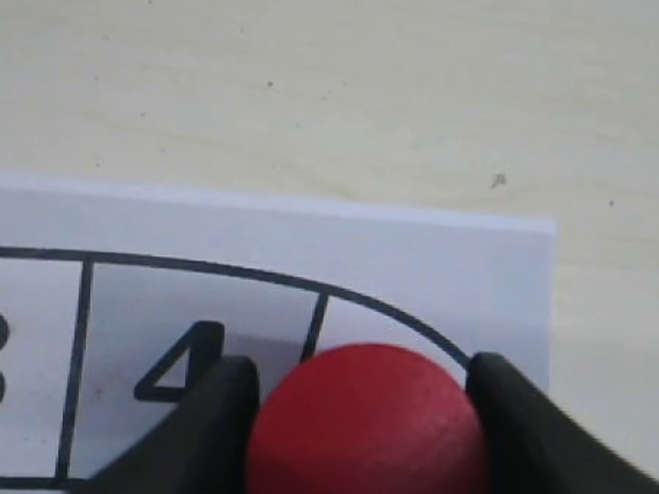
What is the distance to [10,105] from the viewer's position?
0.158 m

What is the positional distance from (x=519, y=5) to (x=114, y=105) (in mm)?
99

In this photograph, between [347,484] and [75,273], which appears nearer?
[347,484]

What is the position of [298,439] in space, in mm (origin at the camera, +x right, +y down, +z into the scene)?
(-4, 27, 100)

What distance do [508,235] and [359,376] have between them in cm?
7.2

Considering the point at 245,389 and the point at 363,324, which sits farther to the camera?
the point at 363,324

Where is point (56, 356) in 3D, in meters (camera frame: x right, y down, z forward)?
(-0.056, 0.022, 0.149)

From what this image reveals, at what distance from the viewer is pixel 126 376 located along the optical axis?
0.489 feet

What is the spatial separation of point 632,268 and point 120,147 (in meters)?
0.118

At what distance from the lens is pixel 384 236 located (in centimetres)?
15.9

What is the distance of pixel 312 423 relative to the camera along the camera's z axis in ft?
0.331

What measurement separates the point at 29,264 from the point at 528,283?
0.107 m

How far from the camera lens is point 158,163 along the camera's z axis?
0.158 metres

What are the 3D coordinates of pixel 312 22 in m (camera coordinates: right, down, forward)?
(-0.004, -0.053, 0.168)

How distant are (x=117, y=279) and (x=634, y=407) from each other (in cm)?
11.5

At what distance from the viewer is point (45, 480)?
14.4cm

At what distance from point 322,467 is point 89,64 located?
10.8 cm

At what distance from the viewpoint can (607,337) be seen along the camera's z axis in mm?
161

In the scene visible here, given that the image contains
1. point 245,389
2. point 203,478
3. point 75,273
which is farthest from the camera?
point 75,273

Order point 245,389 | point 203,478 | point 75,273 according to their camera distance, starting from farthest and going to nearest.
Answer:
point 75,273 → point 245,389 → point 203,478

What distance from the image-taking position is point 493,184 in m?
0.164

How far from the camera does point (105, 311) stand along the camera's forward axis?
0.496 ft

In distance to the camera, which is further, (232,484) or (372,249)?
(372,249)
